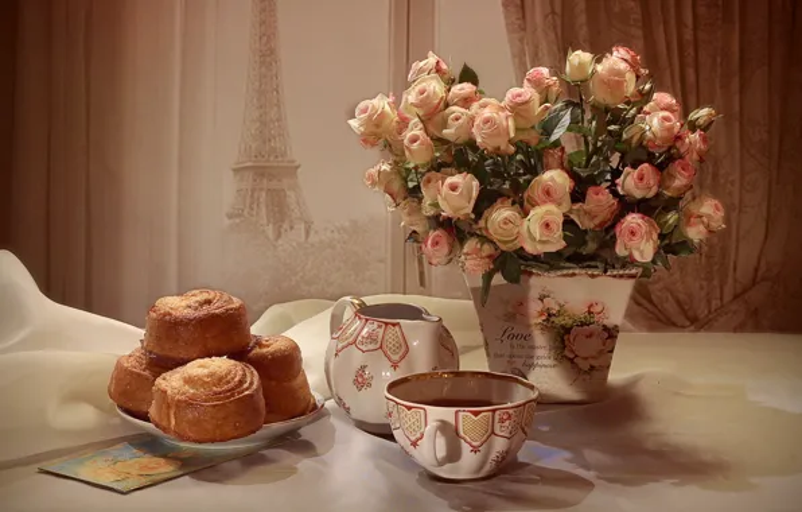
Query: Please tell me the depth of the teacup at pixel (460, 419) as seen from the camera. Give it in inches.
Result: The distance between the lens and the teacup at pixel (460, 419) is 33.5 inches.
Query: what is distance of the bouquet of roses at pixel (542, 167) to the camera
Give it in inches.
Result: The bouquet of roses at pixel (542, 167) is at a depth of 40.3 inches.
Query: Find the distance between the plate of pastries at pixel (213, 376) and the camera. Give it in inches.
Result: The z-distance from the camera to the plate of pastries at pixel (213, 376) is 35.9 inches.
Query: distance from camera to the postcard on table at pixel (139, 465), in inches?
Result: The distance from the camera to the postcard on table at pixel (139, 465) is 35.2 inches.
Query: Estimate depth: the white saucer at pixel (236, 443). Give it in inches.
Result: The camera sees the white saucer at pixel (236, 443) at a depth of 36.1 inches.
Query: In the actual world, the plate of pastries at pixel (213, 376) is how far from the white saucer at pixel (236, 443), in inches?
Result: In the real scene, the plate of pastries at pixel (213, 376) and the white saucer at pixel (236, 443) are separated by 2.0 inches, point to point.
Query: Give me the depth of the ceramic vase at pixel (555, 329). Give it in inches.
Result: Seen from the camera, the ceramic vase at pixel (555, 329) lies at a depth of 41.3 inches.
